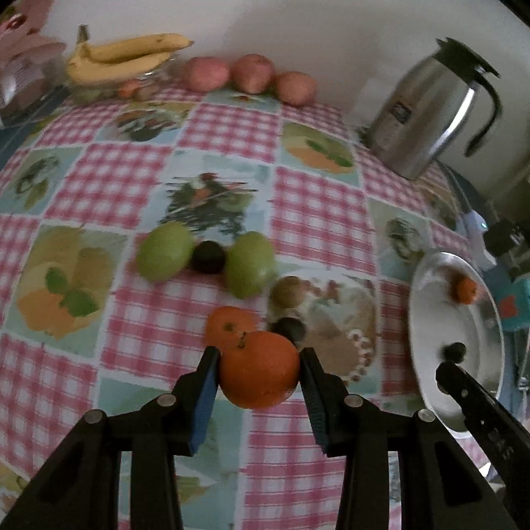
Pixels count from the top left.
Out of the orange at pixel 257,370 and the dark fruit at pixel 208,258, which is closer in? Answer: orange
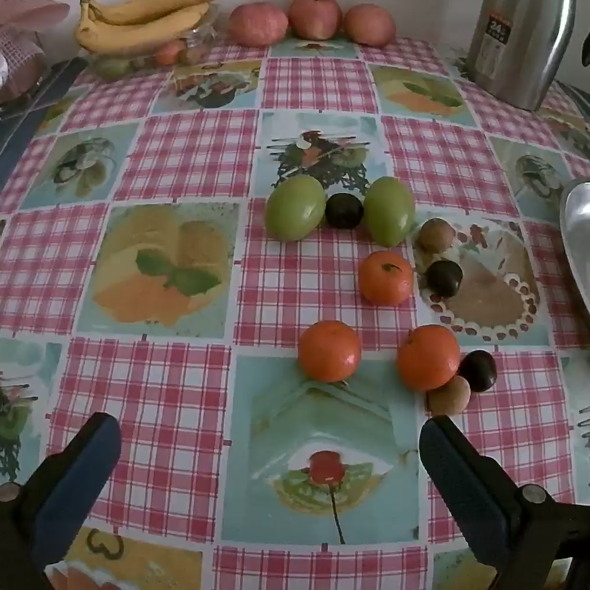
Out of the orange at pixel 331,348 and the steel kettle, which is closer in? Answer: orange
